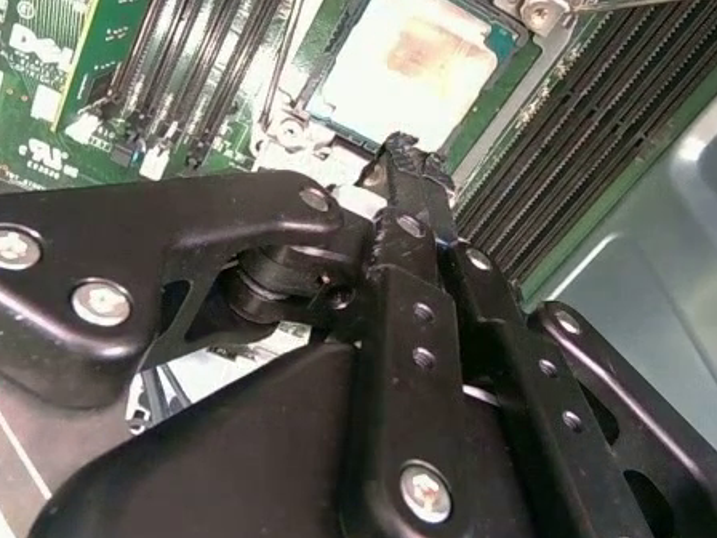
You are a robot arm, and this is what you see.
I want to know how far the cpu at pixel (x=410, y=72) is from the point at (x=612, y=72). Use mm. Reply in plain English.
About 64 mm.

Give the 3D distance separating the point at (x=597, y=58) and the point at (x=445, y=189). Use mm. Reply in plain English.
Straight line: 77 mm.

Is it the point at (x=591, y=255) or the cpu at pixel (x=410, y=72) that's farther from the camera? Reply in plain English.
It would be the point at (x=591, y=255).

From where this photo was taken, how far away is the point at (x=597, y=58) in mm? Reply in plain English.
It's about 188 mm away.

